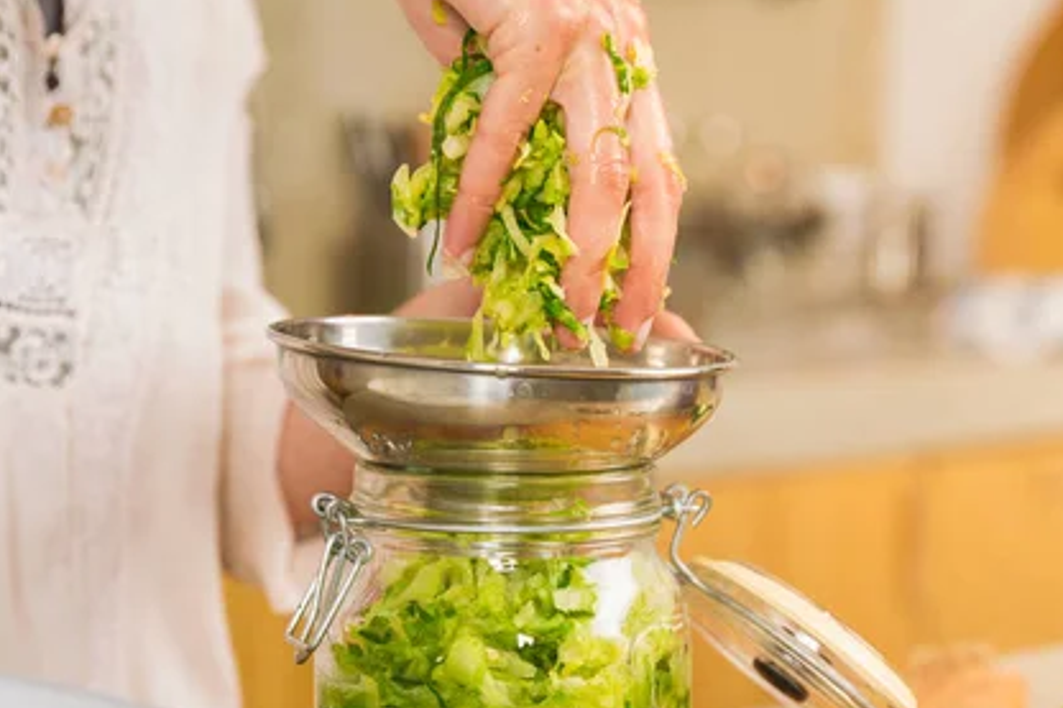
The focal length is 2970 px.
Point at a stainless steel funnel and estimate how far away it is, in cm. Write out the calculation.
Location: (491, 400)
Edge pixels: (282, 379), (711, 415)
Span in the image = sqrt((711 - 282)**2 + (415 - 379)**2) = 431 px
Physical span ~ 12.0 cm
Depth = focal length * physical span / span in the image = 2970 * 12.0 / 431 = 82.7 cm
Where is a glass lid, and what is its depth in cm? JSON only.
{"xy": [803, 655], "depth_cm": 89.8}
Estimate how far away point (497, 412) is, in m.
0.813
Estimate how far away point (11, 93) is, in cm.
103.7
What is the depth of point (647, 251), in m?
0.879
